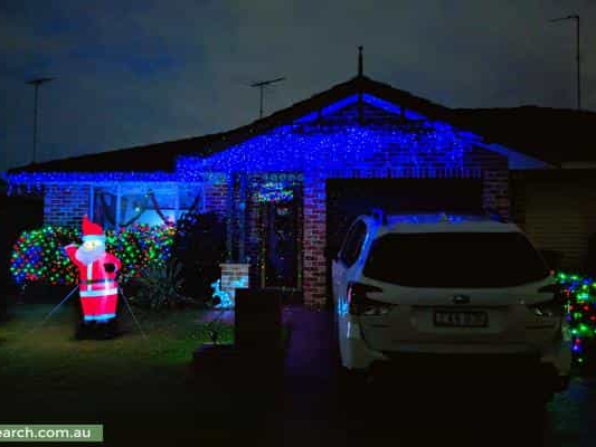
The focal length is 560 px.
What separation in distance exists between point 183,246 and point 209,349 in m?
5.58

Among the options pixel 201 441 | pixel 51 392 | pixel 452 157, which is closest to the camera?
pixel 201 441

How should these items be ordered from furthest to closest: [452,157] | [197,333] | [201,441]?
[452,157] > [197,333] > [201,441]

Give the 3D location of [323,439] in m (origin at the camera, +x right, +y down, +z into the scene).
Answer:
(0.19, 1.65, 4.30)

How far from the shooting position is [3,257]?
17021 millimetres

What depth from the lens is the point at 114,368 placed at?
6.26 m

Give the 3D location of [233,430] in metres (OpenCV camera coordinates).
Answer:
(-0.51, 1.64, 4.43)

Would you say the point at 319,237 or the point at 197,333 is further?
the point at 319,237

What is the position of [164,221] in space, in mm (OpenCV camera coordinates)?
(-3224, -41, 13466)

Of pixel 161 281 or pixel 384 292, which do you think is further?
pixel 161 281

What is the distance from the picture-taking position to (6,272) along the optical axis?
1646 cm

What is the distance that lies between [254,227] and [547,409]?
7377 millimetres

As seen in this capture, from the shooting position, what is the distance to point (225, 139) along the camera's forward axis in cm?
987

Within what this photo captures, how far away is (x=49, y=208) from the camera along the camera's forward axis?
12.8m

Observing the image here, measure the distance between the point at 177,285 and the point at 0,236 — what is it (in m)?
9.55

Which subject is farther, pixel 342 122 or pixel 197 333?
pixel 342 122

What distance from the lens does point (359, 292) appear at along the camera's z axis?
4710 millimetres

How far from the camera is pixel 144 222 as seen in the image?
575 inches

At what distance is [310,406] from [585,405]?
8.21 ft

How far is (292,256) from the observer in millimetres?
11740

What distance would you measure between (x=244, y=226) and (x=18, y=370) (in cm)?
604

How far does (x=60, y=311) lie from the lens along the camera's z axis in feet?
33.9

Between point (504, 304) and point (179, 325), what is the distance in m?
5.69
